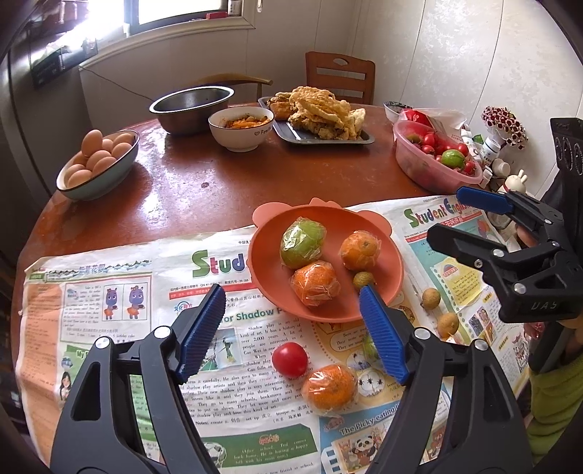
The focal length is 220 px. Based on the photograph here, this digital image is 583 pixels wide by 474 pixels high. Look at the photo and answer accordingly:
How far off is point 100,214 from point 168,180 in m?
0.126

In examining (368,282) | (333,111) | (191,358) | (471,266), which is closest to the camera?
(191,358)

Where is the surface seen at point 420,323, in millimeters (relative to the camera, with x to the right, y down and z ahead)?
(138, 96, 198)

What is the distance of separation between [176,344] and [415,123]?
0.543 meters

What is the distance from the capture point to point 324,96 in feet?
1.283

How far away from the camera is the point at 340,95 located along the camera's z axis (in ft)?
3.464

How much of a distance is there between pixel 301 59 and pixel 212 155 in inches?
41.99

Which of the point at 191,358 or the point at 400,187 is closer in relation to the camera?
the point at 191,358

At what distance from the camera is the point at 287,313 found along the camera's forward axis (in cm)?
19.7

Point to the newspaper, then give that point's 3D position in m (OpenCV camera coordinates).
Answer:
[109, 291], at (-0.199, 0.064, 0.180)

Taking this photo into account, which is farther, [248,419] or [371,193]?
[371,193]

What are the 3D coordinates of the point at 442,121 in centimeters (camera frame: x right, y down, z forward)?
(35.0, -25.8, 38.4)

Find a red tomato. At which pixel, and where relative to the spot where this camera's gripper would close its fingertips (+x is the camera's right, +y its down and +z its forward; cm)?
(289, 358), offset (-0.1, 6.1, 2.2)

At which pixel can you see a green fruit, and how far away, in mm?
(302, 242), 203 mm

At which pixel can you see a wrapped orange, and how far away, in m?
(329, 388), 0.131 m

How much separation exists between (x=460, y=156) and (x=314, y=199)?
11.34 inches

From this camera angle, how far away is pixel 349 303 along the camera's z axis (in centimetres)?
20.6

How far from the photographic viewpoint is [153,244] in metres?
0.222

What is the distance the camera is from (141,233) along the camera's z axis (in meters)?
0.238

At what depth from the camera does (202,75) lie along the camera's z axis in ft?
2.811

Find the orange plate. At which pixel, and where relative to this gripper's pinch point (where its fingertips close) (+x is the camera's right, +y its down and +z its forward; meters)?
(386,287), offset (0.095, 0.020, 0.077)

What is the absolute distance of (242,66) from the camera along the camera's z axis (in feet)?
2.978
